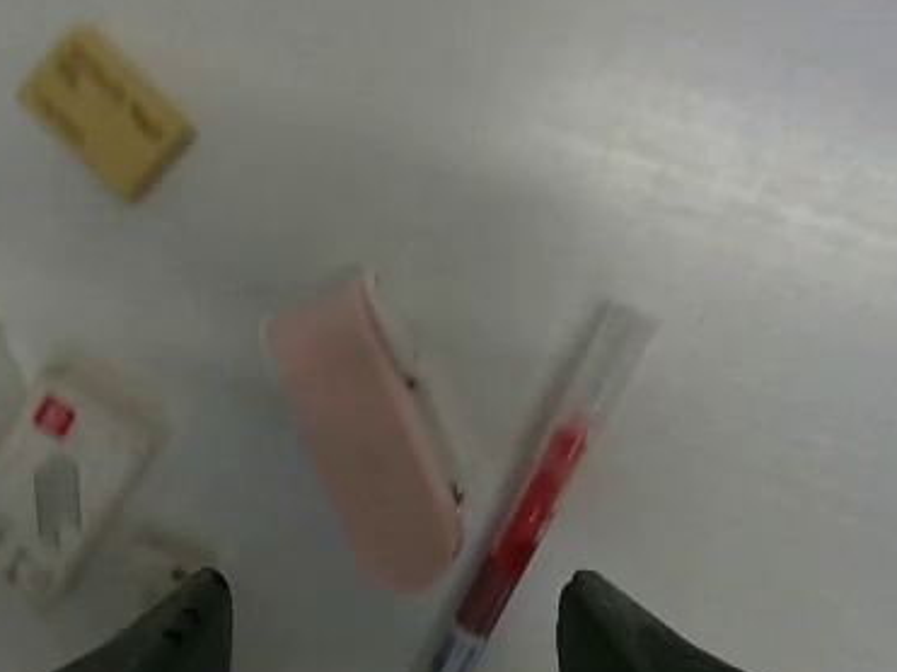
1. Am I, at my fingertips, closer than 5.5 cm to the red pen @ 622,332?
No
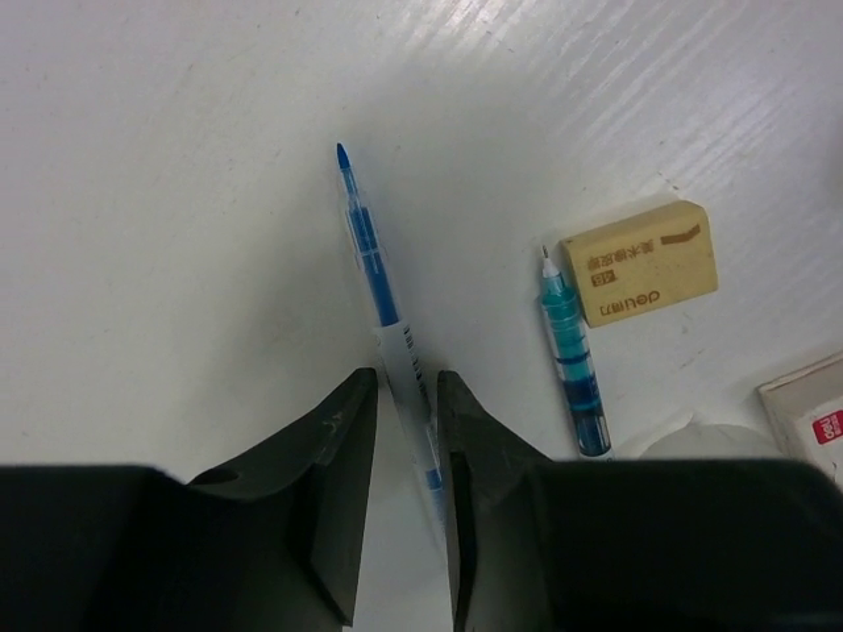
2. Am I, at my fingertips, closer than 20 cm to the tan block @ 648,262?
Yes
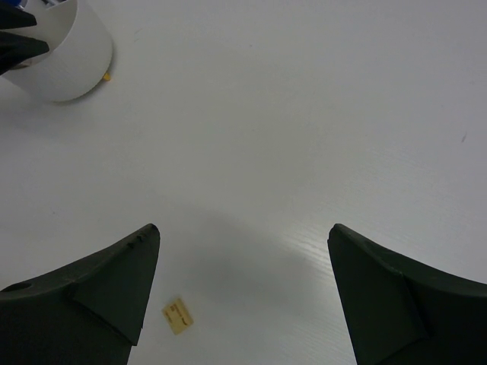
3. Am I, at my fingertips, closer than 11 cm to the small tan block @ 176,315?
No
